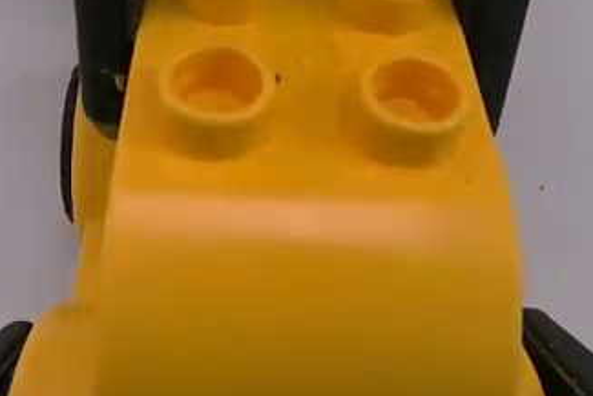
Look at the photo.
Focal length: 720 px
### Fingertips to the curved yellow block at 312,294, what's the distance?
Roughly 44 millimeters.

